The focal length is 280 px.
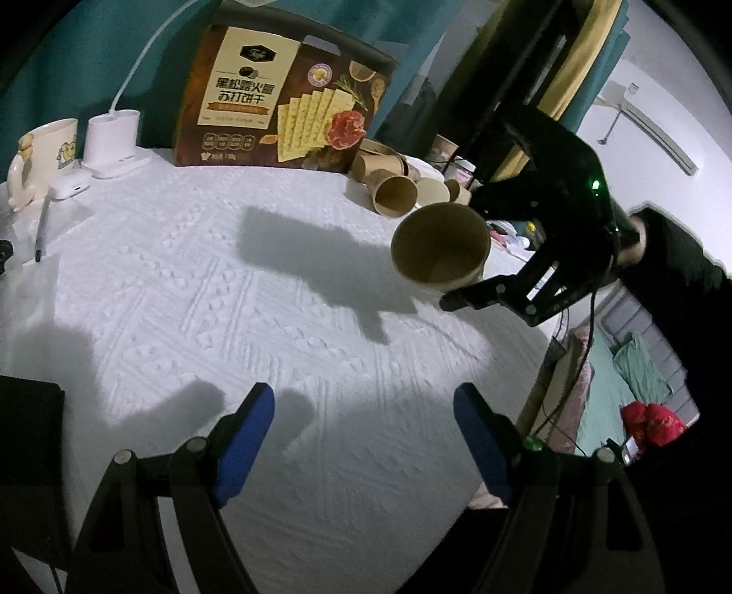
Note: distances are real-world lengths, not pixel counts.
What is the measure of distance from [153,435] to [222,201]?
0.866 ft

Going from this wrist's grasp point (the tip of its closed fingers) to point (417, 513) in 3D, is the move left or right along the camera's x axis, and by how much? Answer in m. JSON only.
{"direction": "right", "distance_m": 0.035}

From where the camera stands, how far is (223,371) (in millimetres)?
157

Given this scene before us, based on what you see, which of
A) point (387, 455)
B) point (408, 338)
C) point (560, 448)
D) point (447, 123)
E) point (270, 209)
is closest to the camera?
point (387, 455)

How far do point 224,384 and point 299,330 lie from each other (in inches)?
2.86

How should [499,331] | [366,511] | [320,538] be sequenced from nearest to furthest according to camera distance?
[320,538] → [366,511] → [499,331]

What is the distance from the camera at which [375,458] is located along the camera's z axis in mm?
161

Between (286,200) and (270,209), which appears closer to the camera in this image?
(270,209)

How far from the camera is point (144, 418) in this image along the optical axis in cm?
11.2

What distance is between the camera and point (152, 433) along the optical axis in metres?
0.110

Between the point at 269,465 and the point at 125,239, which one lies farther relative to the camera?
the point at 125,239

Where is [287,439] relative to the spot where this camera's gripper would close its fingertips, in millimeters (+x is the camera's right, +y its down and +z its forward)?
(-43, 39, 16)

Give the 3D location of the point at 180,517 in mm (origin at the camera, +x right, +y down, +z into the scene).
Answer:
(-43, 49, 43)

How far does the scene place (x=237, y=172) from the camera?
34.6cm

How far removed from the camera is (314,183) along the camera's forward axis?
1.365 feet

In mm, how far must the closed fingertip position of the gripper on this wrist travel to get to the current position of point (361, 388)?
67

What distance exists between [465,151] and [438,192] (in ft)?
2.790

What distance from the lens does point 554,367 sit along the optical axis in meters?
1.653

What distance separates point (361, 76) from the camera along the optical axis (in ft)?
1.141

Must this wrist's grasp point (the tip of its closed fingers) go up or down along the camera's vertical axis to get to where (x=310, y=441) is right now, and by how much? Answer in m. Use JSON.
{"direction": "down", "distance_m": 0.042}

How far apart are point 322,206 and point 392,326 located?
0.212 meters

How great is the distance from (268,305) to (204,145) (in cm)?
29.3

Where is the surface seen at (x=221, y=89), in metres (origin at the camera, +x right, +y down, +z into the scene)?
(-0.188, -0.295, 0.250)

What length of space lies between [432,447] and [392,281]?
0.182 meters

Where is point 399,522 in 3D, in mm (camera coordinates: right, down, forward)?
(23, 128, 135)

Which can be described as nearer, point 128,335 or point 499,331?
point 128,335

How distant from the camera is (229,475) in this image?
0.067m
